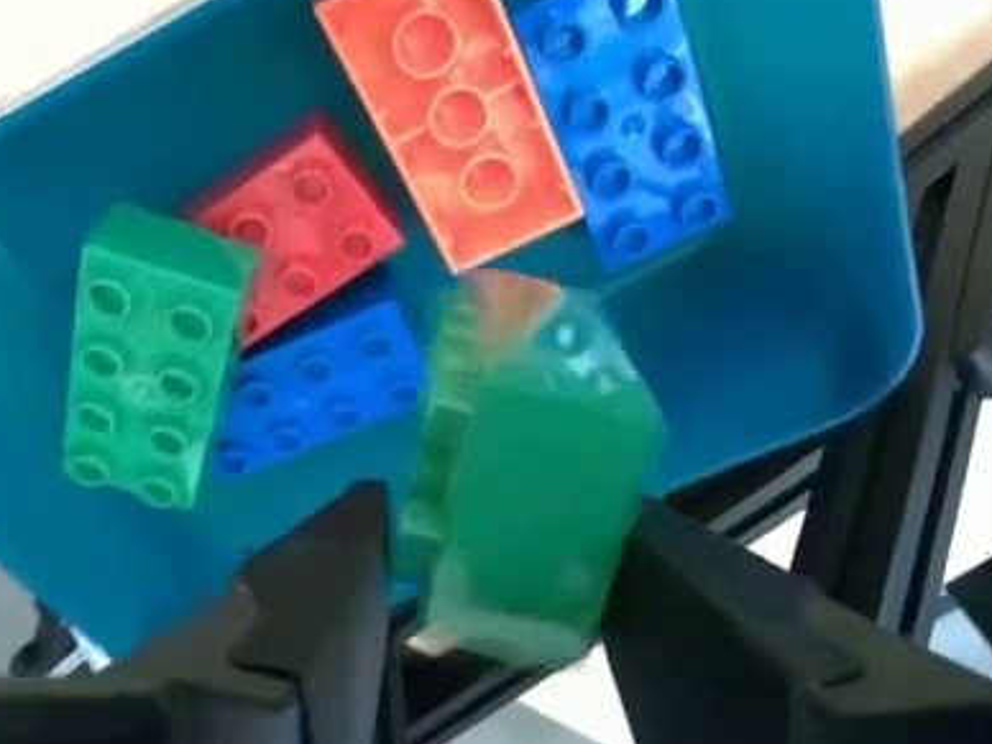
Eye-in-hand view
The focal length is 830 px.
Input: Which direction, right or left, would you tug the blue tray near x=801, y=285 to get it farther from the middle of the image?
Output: right
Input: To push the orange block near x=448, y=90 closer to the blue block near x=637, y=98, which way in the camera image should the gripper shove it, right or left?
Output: right
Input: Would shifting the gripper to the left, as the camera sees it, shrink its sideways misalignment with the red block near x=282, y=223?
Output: yes
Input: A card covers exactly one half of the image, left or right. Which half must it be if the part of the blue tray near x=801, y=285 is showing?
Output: left
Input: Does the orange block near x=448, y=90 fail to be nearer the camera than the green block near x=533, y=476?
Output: yes
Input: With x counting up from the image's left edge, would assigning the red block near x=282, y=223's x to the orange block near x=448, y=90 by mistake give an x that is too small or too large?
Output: too small
